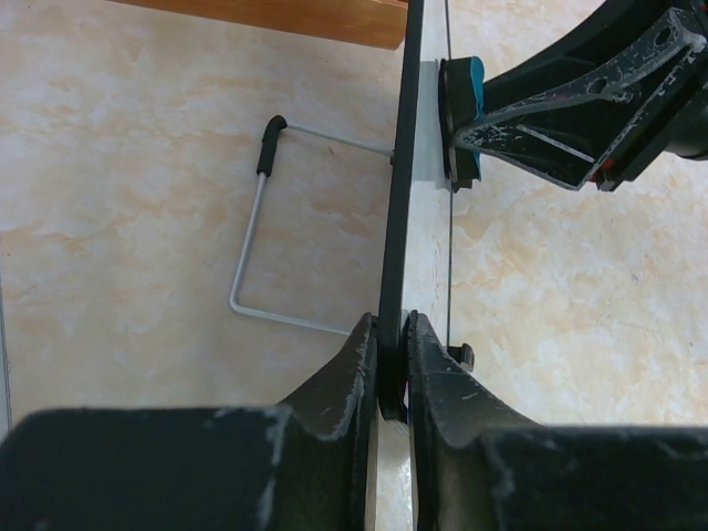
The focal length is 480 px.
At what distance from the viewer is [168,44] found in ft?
1.162

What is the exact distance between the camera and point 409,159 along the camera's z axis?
0.132 meters

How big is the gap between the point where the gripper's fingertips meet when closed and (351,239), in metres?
0.206

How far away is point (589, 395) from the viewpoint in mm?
382

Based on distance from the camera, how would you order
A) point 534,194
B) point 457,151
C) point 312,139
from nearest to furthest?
point 457,151, point 312,139, point 534,194

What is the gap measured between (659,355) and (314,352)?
343 millimetres

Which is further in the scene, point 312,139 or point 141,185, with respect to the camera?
point 312,139

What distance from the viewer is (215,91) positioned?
35.5cm

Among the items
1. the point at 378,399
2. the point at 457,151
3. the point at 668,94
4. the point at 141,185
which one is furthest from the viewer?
the point at 141,185

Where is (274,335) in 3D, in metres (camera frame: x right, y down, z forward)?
(-0.049, 0.044, 0.303)

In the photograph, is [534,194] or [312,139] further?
[534,194]

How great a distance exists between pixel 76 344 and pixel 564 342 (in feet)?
1.152

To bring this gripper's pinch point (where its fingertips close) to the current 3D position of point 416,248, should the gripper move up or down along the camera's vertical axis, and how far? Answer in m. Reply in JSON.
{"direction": "up", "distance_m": 0.024}

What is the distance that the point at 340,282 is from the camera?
33.4cm

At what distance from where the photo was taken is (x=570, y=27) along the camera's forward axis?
598mm

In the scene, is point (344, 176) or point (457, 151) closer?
point (457, 151)

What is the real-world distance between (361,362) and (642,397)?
0.407 meters

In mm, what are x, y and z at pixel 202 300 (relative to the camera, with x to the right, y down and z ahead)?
(-90, 21, 295)

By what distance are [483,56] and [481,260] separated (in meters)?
0.245

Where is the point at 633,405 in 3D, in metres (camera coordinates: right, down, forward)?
(0.245, 0.123, 0.397)

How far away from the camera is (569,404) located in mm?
371

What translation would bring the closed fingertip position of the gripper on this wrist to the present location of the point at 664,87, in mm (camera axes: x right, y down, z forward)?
(128, -100, 55)

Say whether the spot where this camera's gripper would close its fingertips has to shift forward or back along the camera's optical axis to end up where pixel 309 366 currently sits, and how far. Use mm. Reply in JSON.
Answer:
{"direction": "forward", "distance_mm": 155}

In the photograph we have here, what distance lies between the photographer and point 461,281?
0.375 meters

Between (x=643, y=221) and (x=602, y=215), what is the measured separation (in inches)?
2.59

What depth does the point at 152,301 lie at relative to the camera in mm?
284

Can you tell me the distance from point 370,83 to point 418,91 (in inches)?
11.42
